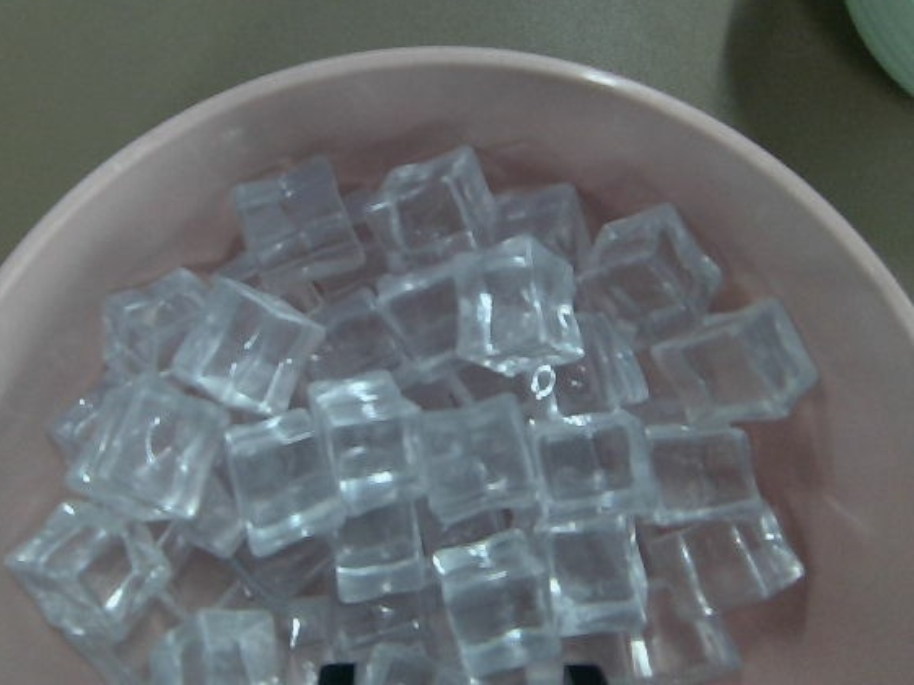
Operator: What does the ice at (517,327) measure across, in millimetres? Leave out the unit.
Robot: 24
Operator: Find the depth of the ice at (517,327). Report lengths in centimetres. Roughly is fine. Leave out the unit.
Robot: 16
